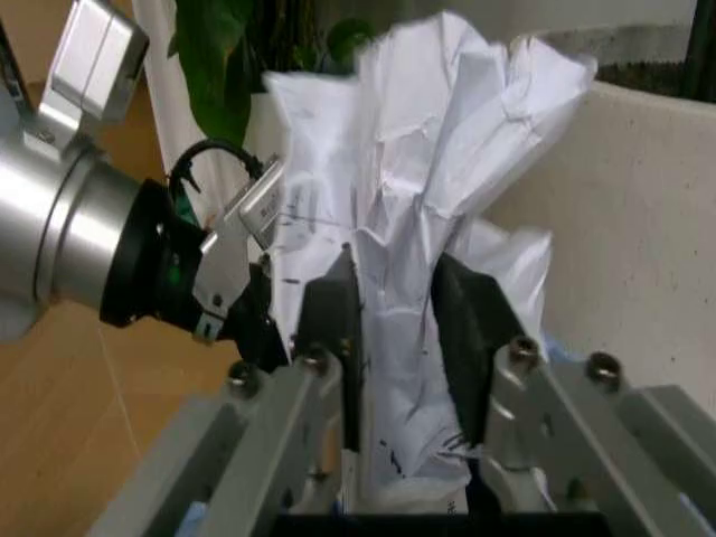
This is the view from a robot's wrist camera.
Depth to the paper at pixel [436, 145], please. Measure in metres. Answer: 0.114 m.
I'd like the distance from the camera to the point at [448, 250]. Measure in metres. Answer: 0.122 m.
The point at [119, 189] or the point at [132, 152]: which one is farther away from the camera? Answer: The point at [132, 152].
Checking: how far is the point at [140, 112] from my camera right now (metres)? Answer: 1.099 m.
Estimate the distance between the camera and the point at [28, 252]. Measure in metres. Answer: 0.186 m.
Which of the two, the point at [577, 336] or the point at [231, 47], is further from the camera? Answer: The point at [231, 47].
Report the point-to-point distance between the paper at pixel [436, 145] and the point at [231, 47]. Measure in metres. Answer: 0.466 m.
